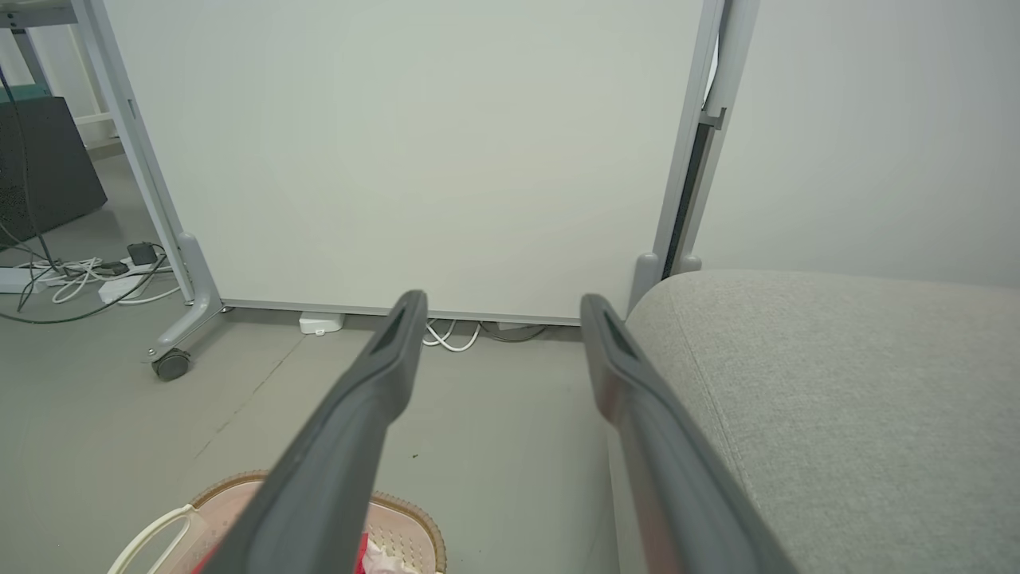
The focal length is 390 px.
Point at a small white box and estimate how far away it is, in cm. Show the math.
Location: (316, 324)
Endpoints: (299, 322), (341, 325)
Apparent size = sqrt((341 - 299)^2 + (325 - 322)^2) = 42 px
Actual size ≈ 9.7 cm
Depth = focal length * actual size / apparent size = 390 * 9.7 / 42 = 90.1 cm
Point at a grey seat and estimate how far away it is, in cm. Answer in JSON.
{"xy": [841, 377], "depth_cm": 28.6}
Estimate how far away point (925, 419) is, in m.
0.245
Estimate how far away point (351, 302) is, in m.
0.865
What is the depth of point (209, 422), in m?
0.689
